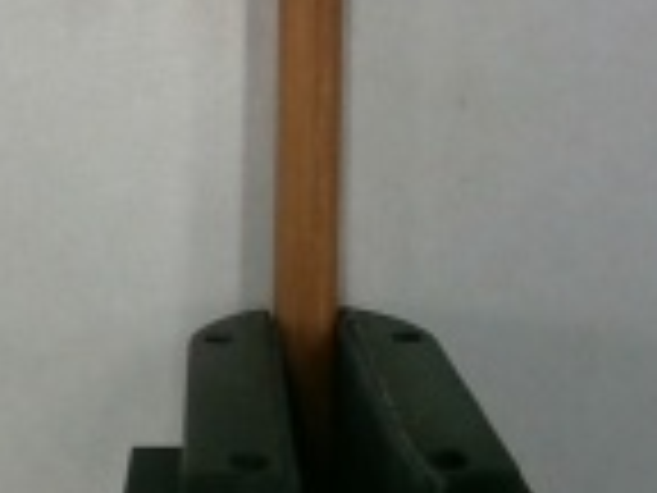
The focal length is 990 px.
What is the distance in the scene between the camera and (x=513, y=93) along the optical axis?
0.108 meters

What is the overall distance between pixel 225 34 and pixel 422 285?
0.111ft

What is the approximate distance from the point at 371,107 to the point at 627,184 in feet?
0.094

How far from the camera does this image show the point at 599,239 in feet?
0.363

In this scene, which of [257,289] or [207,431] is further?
[257,289]

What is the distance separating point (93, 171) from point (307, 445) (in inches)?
1.44

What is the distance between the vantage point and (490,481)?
7.2cm

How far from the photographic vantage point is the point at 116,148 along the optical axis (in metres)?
0.104

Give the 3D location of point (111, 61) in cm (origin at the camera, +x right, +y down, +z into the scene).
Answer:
(-2.3, -1.9, 10.3)

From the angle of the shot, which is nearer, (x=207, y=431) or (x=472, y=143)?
(x=207, y=431)

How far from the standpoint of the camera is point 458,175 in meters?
0.108

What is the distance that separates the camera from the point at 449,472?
0.071m

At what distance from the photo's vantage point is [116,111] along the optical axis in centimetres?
10.4

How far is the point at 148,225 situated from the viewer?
0.105 meters

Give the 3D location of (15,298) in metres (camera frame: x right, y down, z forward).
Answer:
(-0.034, 0.006, 0.104)

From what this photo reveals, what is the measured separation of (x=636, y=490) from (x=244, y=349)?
52 millimetres

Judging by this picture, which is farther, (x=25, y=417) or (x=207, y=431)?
(x=25, y=417)

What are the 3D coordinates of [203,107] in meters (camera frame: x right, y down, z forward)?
(-0.013, -0.014, 0.105)

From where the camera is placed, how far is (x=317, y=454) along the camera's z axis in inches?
3.72

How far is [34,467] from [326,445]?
3.4cm
